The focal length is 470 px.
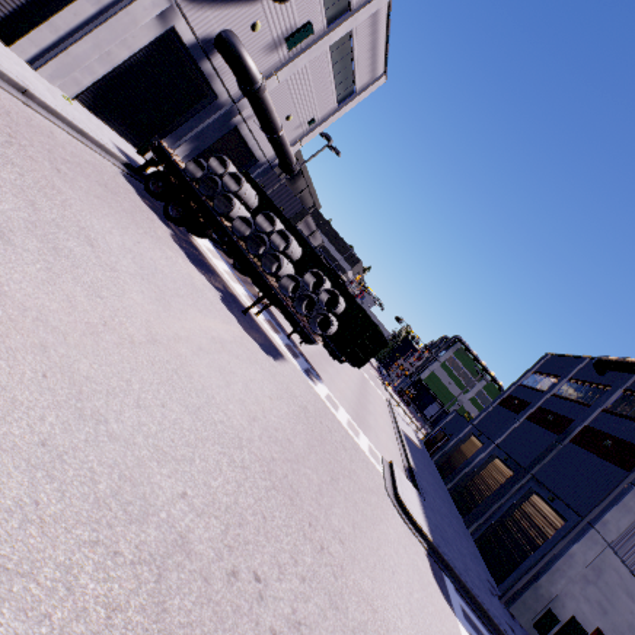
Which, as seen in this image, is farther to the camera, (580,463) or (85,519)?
(580,463)

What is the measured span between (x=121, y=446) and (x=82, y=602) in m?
1.95

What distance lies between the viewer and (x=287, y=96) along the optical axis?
81.7 ft

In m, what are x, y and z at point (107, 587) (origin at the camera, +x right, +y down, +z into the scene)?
(-1.69, 2.18, 4.38)

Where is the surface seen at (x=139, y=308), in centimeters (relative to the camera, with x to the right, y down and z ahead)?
(-330, -25, 926)

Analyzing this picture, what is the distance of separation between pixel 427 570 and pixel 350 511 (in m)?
4.37

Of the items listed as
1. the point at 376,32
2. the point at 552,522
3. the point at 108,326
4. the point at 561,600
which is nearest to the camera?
the point at 108,326

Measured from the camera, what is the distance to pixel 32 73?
1419 centimetres

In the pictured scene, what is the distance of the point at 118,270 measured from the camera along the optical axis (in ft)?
31.9

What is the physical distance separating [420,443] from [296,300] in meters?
33.2

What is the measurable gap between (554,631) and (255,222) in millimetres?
20623

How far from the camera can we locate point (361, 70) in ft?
90.2

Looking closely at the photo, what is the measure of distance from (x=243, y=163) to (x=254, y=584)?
2652cm

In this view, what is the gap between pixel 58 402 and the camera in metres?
5.45

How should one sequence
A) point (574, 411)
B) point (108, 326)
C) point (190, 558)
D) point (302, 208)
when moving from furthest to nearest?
point (302, 208), point (574, 411), point (108, 326), point (190, 558)

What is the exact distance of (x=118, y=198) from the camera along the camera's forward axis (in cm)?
1372

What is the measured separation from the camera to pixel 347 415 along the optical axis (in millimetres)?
21536

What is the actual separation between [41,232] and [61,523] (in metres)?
5.23

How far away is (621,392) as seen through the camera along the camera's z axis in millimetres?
27199

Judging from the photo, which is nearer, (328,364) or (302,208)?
(328,364)

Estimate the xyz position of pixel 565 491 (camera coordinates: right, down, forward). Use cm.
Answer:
(1273, 873, 2367)

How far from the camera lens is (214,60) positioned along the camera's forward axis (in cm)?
1910
